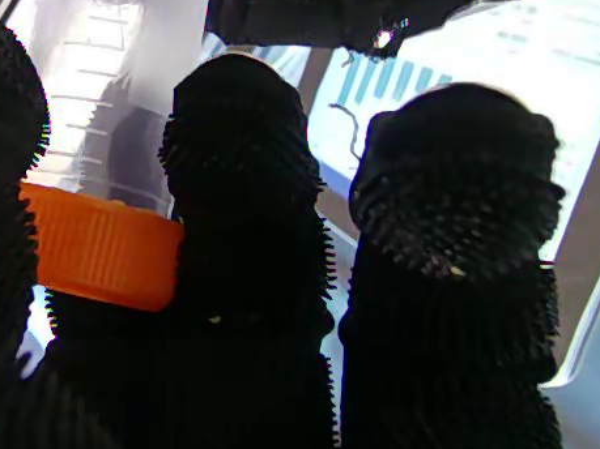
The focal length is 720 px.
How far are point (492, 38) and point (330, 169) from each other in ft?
0.670

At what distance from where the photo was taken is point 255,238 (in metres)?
0.112

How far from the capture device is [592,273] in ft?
2.130

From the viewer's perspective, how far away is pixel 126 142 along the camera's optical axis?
0.125 m

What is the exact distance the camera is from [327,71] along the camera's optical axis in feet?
2.906

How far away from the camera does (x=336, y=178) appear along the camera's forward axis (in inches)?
32.28

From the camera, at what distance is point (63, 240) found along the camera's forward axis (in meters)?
0.104

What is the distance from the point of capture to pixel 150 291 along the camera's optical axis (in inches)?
4.32

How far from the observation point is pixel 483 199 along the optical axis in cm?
8.4

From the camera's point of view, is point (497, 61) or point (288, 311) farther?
point (497, 61)

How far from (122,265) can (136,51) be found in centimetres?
4.1

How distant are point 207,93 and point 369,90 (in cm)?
74.4

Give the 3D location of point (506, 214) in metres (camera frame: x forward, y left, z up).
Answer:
(0.085, -0.020, 0.001)

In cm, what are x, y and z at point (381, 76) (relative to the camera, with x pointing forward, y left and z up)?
(83.8, -8.5, 16.5)

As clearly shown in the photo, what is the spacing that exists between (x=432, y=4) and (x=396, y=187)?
0.288ft

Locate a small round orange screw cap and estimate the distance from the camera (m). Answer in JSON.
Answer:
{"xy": [98, 246], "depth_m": 0.106}
